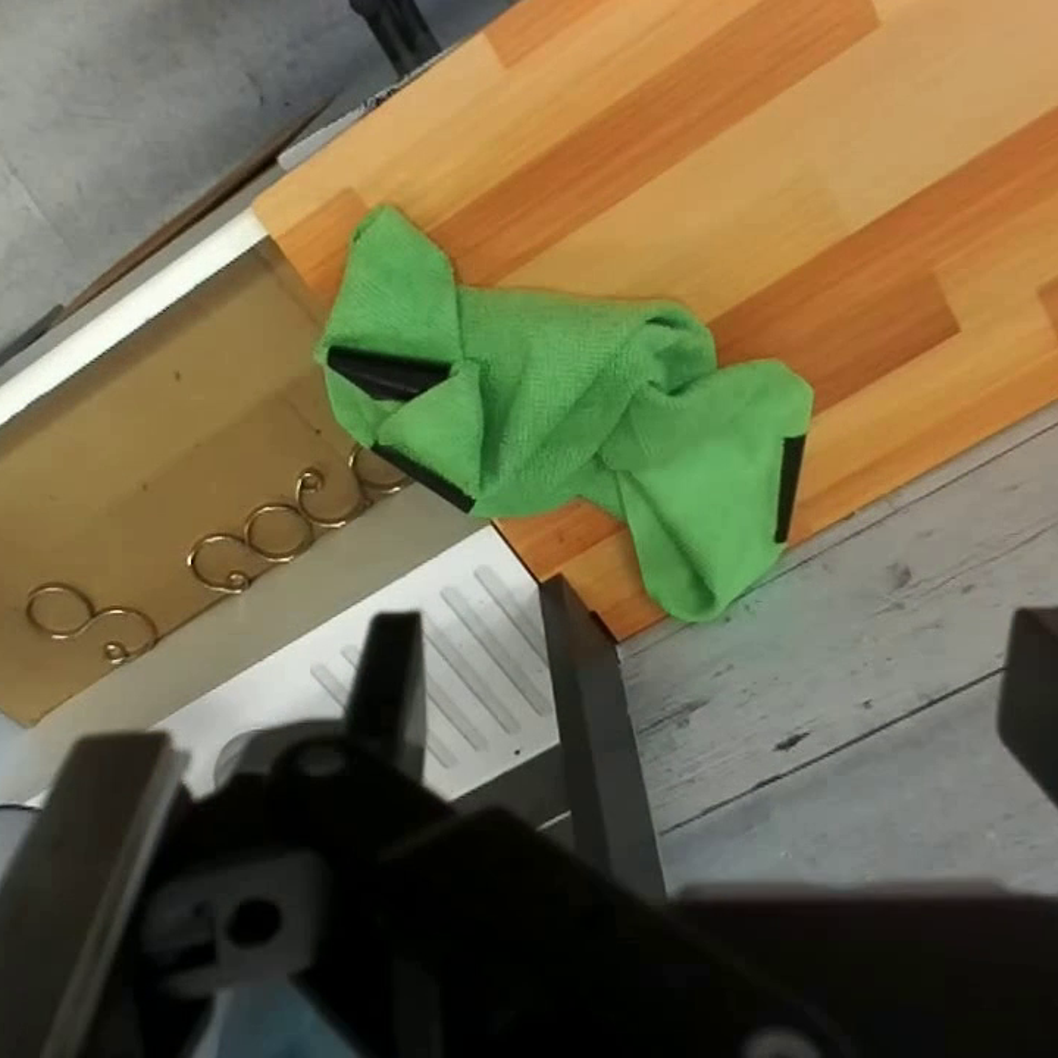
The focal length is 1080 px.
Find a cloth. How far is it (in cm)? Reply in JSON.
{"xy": [562, 398], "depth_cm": 40.2}
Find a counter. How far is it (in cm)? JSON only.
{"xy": [1014, 132], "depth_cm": 39.3}
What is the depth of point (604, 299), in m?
0.418
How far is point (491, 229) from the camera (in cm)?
40.5
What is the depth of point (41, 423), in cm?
52.5
